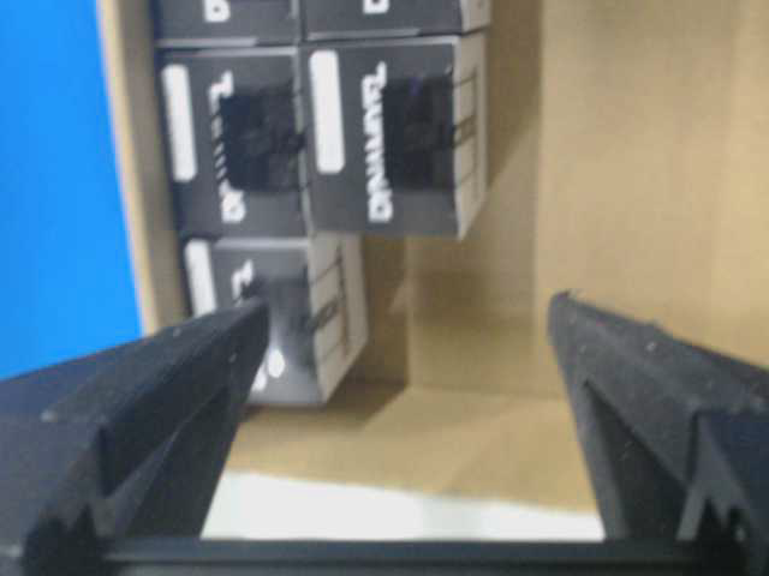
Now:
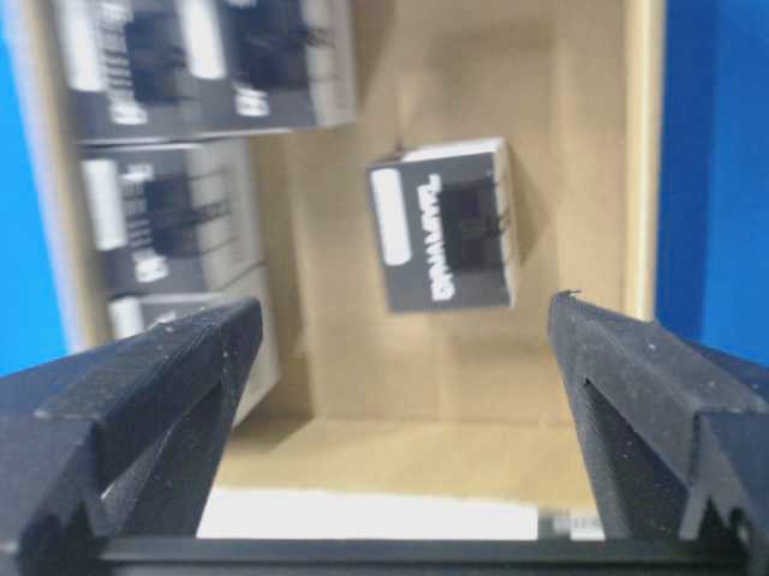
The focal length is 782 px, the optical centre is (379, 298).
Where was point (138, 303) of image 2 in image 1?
[212, 248]
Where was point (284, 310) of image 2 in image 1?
[382, 259]
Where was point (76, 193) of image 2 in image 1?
[147, 108]
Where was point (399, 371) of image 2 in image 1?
[516, 338]
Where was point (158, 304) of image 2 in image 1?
[240, 249]
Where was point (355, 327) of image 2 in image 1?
[467, 283]
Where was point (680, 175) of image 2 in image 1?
out of view
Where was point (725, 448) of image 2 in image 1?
on the gripper
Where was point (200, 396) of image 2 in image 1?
on the gripper
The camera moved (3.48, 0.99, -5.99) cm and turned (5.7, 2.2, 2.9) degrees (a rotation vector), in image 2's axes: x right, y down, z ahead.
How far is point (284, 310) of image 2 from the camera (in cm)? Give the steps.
In image 1: (382, 259)
Lens distortion: small
Corrected for the turn = (382, 259) rotated by (-5.7, -2.2, -2.9) degrees = (352, 337)
Shift in x = 352 - 284 = 68 px
Pixels from centre = 352 - 379 = -27 px
Depth = (focal length * move right - pixels from centre * move ahead) / shift = (782 * 3.48 - (-27) * (-5.99)) / 68 = (2721.36 - 161.73) / 68 = 2559.63 / 68 = 37.6 cm
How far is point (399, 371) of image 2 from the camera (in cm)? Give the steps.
In image 1: (516, 338)
Lens distortion: small
Corrected for the turn = (516, 338) rotated by (-5.7, -2.2, -2.9) degrees = (490, 410)
Shift in x = 490 - 399 = 91 px
Pixels from centre = 490 - 379 = 111 px
Depth = (focal length * move right - pixels from centre * move ahead) / shift = (782 * 3.48 - 111 * (-5.99)) / 91 = (2721.36 - (-664.89)) / 91 = 3386.25 / 91 = 37.2 cm
